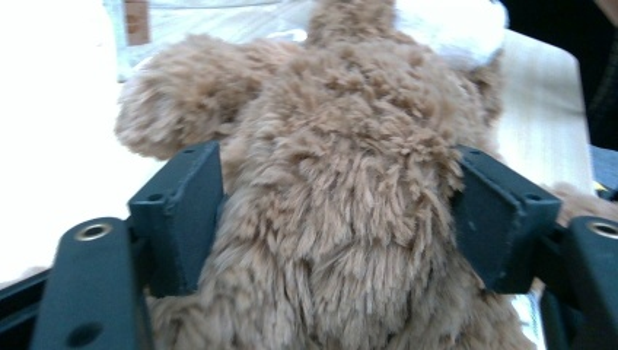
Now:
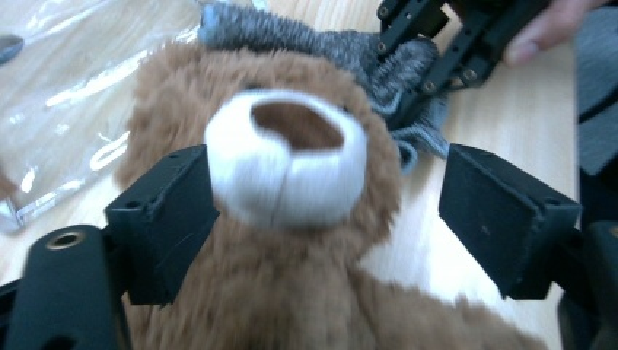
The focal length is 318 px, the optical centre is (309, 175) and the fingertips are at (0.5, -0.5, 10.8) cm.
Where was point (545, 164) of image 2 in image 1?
[570, 162]
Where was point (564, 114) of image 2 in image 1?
[579, 128]
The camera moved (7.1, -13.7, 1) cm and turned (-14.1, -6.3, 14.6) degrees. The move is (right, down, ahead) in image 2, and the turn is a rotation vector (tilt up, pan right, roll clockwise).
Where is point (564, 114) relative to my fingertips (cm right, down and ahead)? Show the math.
Same point in image 1: (579, 128)
Lens distortion: small
Corrected for the turn = (579, 128) rotated by (14.1, 6.3, -14.6) degrees = (643, -57)
Disparity in y = -57 - 114 = -171 px
Pixels from centre = -57 - 175 = -232 px
Depth = (focal length * move down - pixels from centre * move ahead) / disparity = (318 * (-13.7) - (-232) * 1) / (-171) = (-4356.6 - (-232)) / (-171) = -4124.6 / (-171) = 24.1 cm
Right of the camera ≈ 19.6 cm
Down from the camera ≈ -4.7 cm
Offset = (right, down, depth) - fingertips = (19.6, -4.7, 24.1) - (0.5, -0.5, 10.8) = (19.1, -4.2, 13.3) cm
Would the fingertips close on that exact spot? no
